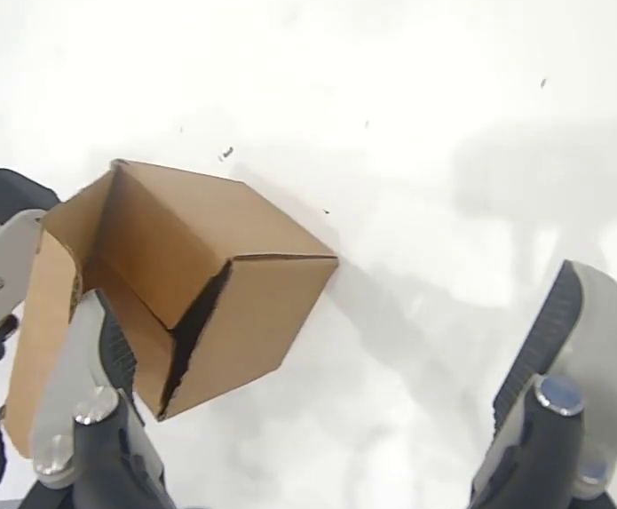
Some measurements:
* **more distant: the surface at (75, 140) or the surface at (4, 322):** the surface at (75, 140)
* **more distant: the surface at (358, 127) or the surface at (601, 11):** the surface at (358, 127)
* **direct distance the surface at (601, 11)–the surface at (75, 140):** 336 millimetres
* **the surface at (4, 322) → the surface at (473, 457) length:** 200 millimetres
* **the surface at (441, 150) depth from viewpoint:** 188 millimetres
* **the surface at (473, 457) range from camera:** 183 millimetres
